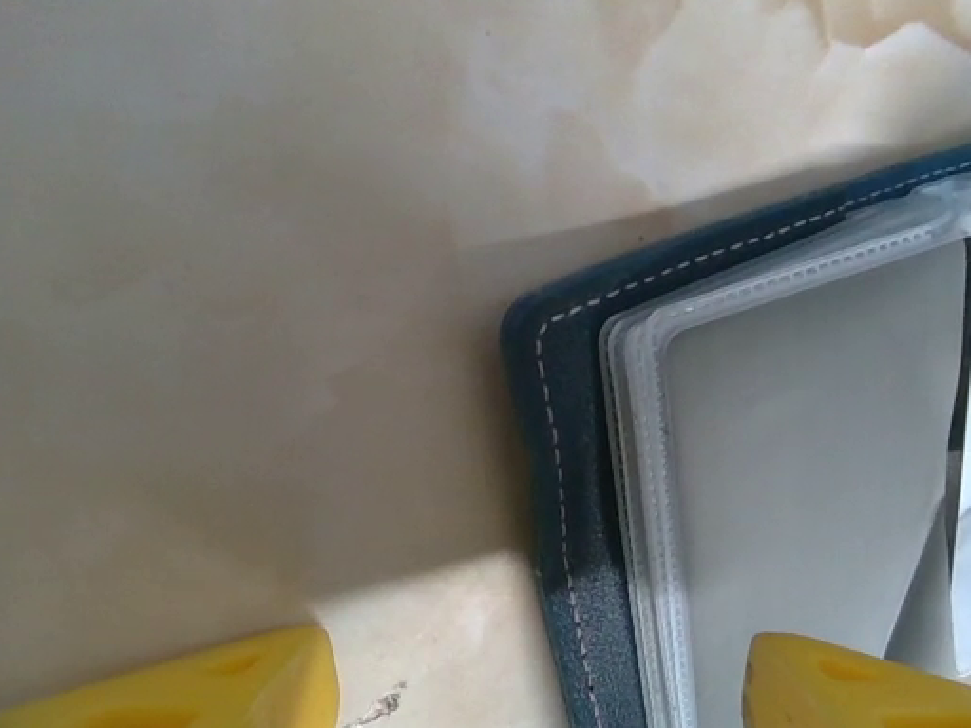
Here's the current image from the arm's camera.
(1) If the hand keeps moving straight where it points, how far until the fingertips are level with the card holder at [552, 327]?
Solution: Something like 1.3 cm.
